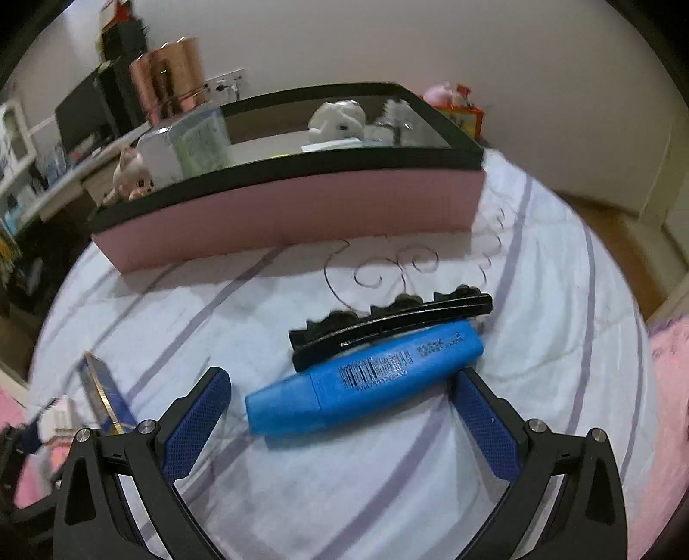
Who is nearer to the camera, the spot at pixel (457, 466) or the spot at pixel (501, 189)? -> The spot at pixel (457, 466)
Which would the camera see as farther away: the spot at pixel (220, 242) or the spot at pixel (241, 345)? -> The spot at pixel (220, 242)
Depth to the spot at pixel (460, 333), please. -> 103 millimeters
